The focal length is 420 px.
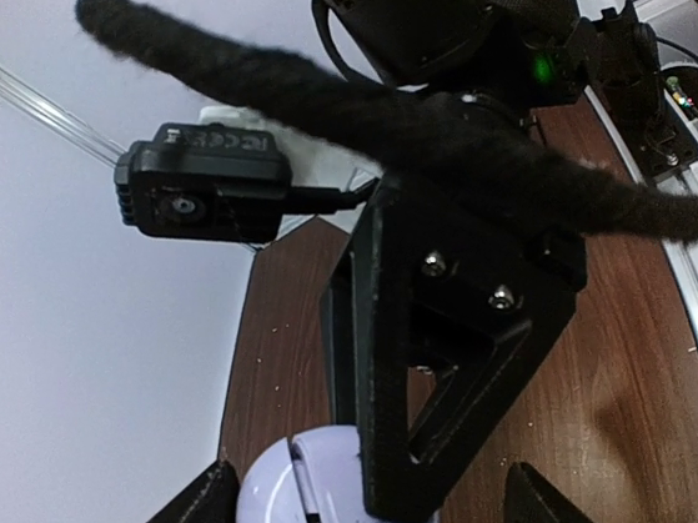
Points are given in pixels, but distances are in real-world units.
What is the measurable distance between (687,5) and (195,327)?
962 millimetres

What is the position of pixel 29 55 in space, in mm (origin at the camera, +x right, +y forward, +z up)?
(-594, 563, 381)

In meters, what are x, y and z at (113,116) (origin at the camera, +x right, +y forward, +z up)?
(-0.451, 0.686, 0.275)

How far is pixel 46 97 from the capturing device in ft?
2.108

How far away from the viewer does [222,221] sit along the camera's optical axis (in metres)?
0.130

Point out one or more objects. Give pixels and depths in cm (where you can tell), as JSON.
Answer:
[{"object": "thick black cable", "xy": [395, 120]}, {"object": "case", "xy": [292, 507], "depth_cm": 8.4}]

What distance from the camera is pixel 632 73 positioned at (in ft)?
0.951

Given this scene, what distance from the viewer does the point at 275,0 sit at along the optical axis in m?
0.512

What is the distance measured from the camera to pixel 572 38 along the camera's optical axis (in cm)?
17.5

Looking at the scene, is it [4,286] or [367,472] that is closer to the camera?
[367,472]

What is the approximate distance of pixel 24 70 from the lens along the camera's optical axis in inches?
23.08

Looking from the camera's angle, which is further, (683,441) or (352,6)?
(683,441)

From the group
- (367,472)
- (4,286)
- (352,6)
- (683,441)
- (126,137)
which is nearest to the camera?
(367,472)

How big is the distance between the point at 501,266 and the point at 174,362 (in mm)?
717

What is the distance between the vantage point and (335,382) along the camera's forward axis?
0.121 metres

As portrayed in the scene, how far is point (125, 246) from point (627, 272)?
780 mm

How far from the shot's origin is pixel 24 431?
0.465m

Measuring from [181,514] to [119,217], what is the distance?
79.2 centimetres
